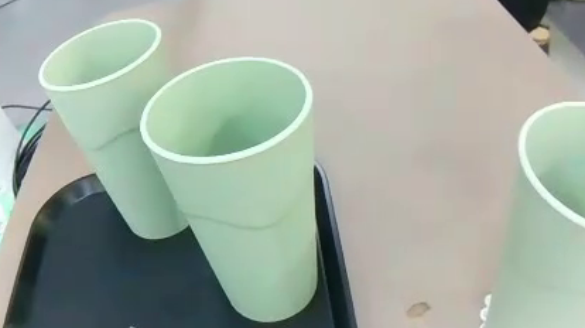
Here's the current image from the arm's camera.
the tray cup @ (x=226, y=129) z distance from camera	304 millimetres.
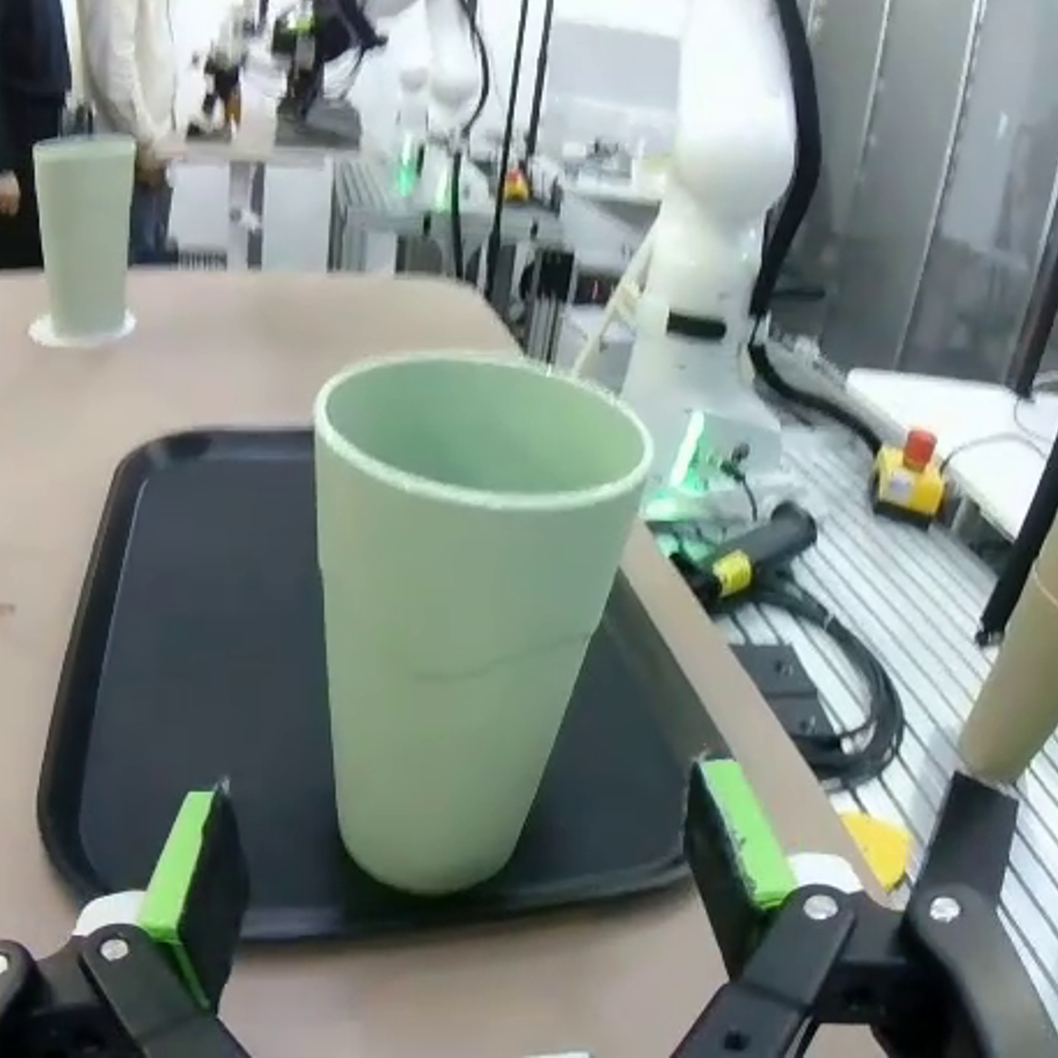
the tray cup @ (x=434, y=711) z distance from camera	208 millimetres.
